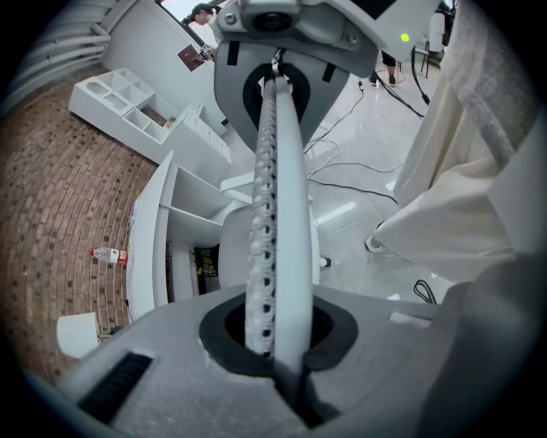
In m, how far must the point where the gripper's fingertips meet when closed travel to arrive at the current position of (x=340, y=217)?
0.810

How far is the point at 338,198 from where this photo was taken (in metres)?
0.838

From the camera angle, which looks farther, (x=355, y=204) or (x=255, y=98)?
(x=355, y=204)

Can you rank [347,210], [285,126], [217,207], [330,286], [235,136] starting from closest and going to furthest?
[285,126] < [330,286] < [347,210] < [217,207] < [235,136]

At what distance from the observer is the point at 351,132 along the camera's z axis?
927 mm

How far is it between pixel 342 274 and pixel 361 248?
19.5 centimetres

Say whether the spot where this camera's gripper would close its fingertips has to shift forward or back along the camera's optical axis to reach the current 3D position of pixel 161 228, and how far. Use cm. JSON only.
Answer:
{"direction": "forward", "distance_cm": 35.3}

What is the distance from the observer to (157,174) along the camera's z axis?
1.963 ft

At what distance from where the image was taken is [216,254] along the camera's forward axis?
1.106 meters

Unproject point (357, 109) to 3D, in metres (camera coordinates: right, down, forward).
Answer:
(0.868, -1.110, 0.969)

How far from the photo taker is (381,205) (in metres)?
0.693

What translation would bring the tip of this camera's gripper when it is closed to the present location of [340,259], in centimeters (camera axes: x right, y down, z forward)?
(40.0, 21.4, 60.8)

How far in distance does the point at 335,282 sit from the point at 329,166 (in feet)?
2.732

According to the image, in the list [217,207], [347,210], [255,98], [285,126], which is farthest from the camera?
[217,207]

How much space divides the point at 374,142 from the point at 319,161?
505 millimetres

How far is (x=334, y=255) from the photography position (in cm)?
74.2

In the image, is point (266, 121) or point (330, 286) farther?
point (330, 286)

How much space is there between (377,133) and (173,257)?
6.296 ft

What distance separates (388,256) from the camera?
59.6 centimetres

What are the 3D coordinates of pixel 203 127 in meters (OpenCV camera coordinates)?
(-0.796, -1.014, 1.195)

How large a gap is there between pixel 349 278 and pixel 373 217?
0.404m

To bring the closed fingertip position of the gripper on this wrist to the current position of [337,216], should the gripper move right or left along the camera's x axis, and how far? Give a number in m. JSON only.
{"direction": "right", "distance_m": 0.412}

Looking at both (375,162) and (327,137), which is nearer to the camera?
(375,162)

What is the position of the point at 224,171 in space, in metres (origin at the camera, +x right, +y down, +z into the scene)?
(-0.626, -0.564, 1.529)

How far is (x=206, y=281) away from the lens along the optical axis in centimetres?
111.8

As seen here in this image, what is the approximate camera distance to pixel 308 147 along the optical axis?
1.078 metres

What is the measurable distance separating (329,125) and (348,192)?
755 mm
